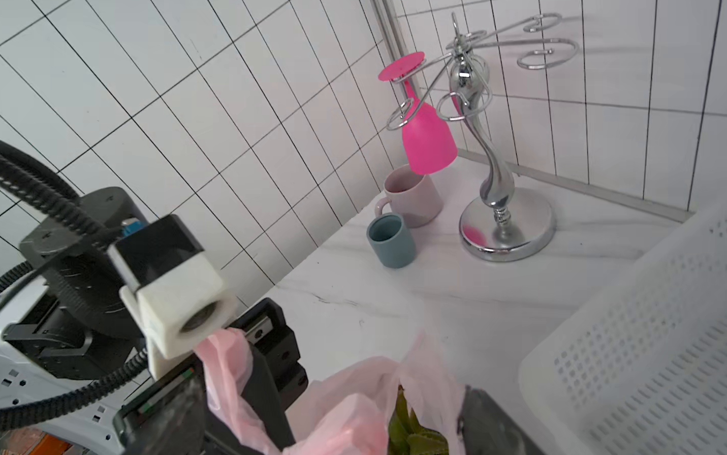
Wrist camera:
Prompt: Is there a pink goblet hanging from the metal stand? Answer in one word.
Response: Yes

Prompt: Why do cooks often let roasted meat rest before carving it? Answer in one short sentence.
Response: Resting helps the meat hold on to its juices.

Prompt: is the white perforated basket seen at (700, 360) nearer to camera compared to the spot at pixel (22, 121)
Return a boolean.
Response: True

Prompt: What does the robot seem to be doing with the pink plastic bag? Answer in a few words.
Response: Gripping or handling the bag

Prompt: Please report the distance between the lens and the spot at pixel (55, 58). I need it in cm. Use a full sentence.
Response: The spot at pixel (55, 58) appears at a camera distance of 45.8 cm.

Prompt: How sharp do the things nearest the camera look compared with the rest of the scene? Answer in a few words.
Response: Somewhat blurry up close

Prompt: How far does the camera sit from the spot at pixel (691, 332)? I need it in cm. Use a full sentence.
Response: The range from the camera to the spot at pixel (691, 332) is 41.5 cm.

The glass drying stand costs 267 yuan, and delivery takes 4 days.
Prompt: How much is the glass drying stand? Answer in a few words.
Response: 267 yuan

